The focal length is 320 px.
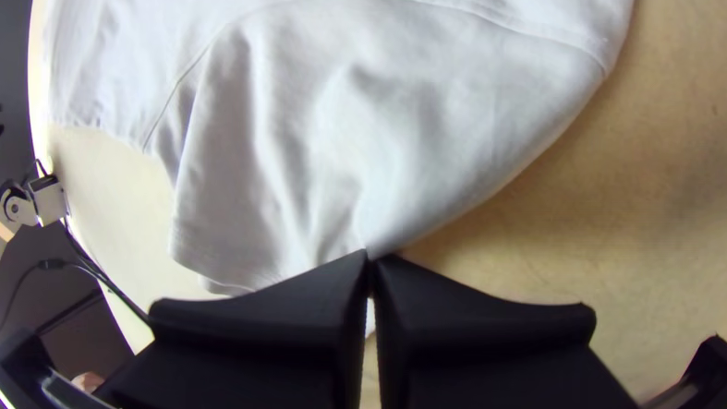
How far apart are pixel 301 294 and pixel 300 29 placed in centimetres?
9.1

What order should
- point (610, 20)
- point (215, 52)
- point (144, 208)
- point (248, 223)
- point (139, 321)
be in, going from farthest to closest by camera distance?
point (139, 321), point (144, 208), point (248, 223), point (215, 52), point (610, 20)

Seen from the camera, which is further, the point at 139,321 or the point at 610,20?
the point at 139,321

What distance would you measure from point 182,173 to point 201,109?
3.4 centimetres

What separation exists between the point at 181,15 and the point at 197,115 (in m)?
0.059

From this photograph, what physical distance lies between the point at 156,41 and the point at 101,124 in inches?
4.68

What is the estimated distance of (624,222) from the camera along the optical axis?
0.285 ft

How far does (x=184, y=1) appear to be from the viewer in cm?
11.9

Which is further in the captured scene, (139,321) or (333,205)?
(139,321)

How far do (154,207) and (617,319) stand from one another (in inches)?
10.90

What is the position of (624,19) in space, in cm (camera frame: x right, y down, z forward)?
(8.1, -5.5, 6.0)

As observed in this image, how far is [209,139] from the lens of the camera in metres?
0.130

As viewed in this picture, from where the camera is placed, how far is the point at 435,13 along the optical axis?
85 mm

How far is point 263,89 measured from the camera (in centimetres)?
11.5

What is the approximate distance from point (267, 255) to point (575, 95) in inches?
5.62

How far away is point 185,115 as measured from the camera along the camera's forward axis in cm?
14.1

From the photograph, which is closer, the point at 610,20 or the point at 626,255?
the point at 610,20

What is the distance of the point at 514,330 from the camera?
0.038 meters

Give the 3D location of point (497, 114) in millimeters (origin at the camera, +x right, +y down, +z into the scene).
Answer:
(40, -27, 87)

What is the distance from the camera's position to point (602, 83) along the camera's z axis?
0.074 meters

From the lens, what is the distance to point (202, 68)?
124 mm

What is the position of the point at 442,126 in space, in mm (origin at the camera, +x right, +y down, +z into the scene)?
(25, -24, 95)

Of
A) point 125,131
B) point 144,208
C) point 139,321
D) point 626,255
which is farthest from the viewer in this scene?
point 139,321
